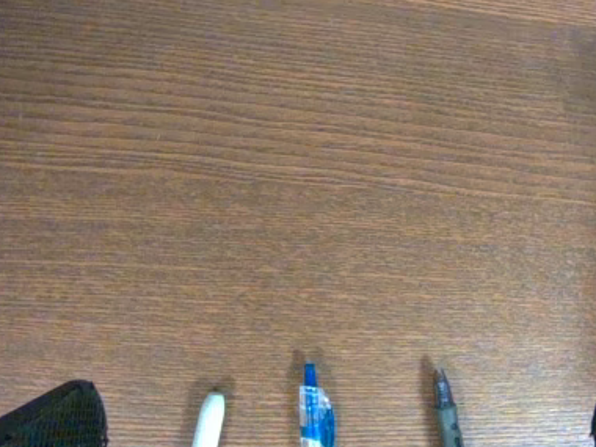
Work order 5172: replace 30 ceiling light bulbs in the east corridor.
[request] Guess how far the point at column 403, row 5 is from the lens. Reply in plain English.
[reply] The distance from the camera to the point at column 403, row 5 is 10.8 inches.
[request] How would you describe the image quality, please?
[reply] Slightly soft and grainy, but evenly lit.
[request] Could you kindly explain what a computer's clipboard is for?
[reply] It temporarily holds copied or cut data so that it can be pasted elsewhere.
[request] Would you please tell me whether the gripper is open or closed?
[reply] It appears open.
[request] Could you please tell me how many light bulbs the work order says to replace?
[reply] 30 light bulbs
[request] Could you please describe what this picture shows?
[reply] A brown wood-grain surface is seen from above, with a white rounded-tip object, a blue and white object and a dark pointed pen-like object partly in view along the bottom edge, and dark shapes at the lower corners.
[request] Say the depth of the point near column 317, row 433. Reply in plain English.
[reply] The picture puts the point near column 317, row 433 at a depth of 9.2 inches.
